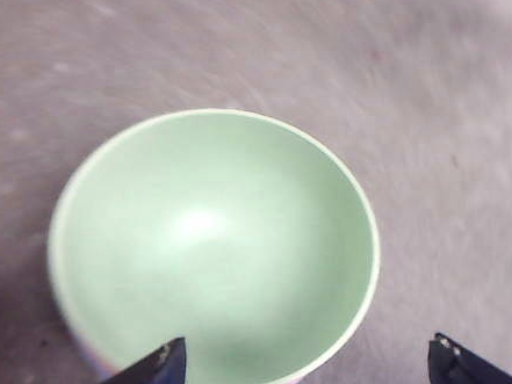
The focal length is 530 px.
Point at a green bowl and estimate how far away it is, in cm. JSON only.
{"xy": [214, 246], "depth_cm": 34.4}
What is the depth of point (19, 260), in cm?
34.1
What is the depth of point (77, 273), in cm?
25.8
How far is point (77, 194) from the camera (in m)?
0.256
